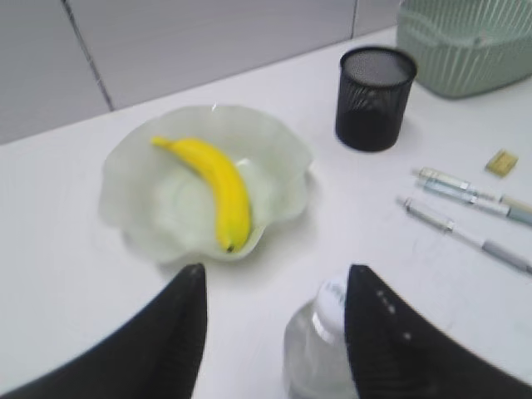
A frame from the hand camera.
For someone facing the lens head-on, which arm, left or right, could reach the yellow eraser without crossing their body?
left
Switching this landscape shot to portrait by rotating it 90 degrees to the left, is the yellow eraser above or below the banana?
above
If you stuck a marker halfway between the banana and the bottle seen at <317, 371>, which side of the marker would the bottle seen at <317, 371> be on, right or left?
right
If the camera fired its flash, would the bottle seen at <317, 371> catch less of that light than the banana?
no
